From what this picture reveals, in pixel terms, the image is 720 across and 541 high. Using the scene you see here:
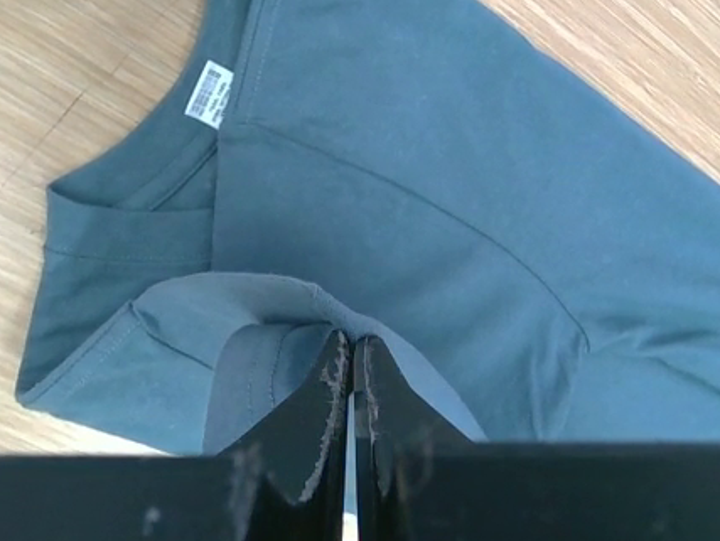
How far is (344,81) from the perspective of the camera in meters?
0.31

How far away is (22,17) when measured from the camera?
280mm

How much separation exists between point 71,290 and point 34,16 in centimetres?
11.8

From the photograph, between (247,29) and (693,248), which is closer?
(247,29)

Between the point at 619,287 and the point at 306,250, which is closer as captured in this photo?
the point at 306,250

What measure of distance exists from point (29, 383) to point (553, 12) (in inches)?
12.37

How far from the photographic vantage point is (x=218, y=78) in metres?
0.30

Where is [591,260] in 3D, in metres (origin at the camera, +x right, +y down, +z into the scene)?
(0.126, -0.006, 0.359)

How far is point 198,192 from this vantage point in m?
0.30

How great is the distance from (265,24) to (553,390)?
240 millimetres

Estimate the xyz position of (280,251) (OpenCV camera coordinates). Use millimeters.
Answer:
(-37, -9, 308)

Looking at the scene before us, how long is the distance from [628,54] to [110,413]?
0.32 m

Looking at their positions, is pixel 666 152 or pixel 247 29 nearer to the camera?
pixel 247 29

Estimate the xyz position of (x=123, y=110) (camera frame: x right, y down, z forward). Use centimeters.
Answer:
(-10.5, -7.1, 29.4)

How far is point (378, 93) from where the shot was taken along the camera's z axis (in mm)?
315

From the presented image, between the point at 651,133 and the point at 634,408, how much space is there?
15.8 cm

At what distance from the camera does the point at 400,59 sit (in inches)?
12.51

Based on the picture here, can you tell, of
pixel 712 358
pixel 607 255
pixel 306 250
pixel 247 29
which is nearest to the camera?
pixel 247 29

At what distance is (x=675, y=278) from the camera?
0.38m

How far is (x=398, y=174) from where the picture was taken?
0.32 meters

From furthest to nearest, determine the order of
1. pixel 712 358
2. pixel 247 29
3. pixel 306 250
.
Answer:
pixel 712 358 > pixel 306 250 > pixel 247 29

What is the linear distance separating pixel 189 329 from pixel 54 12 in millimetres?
148

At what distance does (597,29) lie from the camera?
35.4 centimetres
